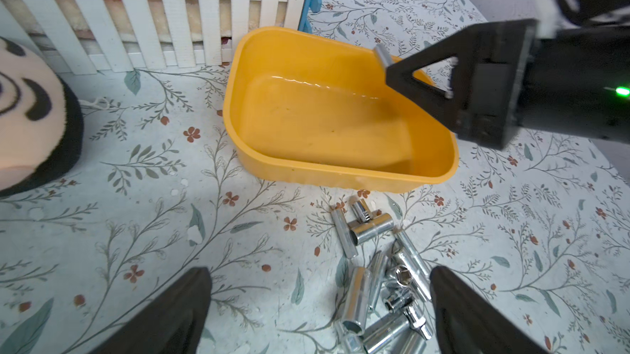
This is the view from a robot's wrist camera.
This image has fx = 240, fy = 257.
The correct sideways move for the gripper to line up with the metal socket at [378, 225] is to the right.
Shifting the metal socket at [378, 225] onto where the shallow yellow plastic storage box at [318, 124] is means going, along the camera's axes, 2.5 inches to the left, 4.0 inches up and 1.8 inches forward.
